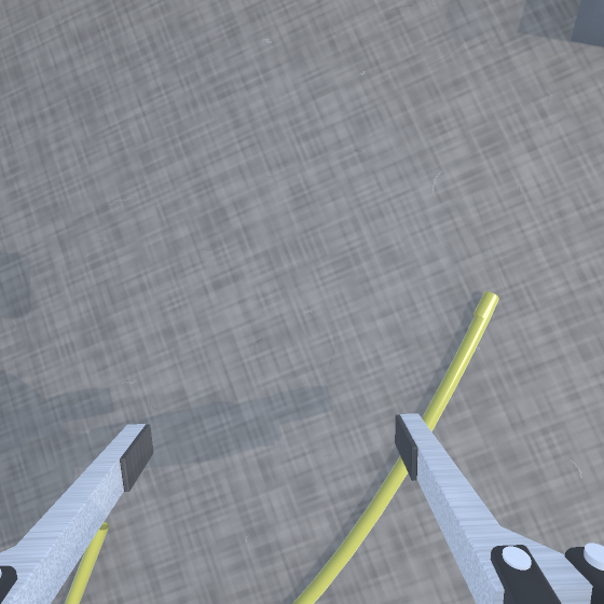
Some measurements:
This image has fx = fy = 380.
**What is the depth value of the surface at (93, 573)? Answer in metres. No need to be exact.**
approximately 0.17 metres

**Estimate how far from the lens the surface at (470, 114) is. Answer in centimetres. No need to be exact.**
approximately 17 centimetres

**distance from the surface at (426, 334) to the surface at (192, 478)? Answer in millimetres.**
approximately 121 millimetres

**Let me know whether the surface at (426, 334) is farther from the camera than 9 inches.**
no

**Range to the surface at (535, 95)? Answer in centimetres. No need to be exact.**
approximately 17 centimetres

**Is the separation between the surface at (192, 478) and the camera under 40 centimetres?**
yes

